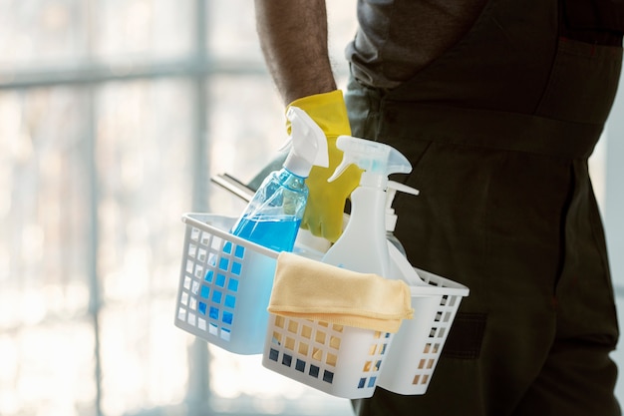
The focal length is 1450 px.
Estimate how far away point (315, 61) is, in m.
2.181
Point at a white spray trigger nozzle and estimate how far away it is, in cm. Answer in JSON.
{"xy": [371, 160], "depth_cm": 179.0}
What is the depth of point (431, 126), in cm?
222.4
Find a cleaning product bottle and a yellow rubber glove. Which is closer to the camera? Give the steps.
Cleaning product bottle: at (285, 189), depth ~ 184.3 cm
Yellow rubber glove: at (316, 182), depth ~ 203.6 cm
Comparison: 184.3 < 203.6
Closer: cleaning product bottle
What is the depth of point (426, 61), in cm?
221.5
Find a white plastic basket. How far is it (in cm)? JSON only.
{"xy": [304, 343], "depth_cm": 176.8}
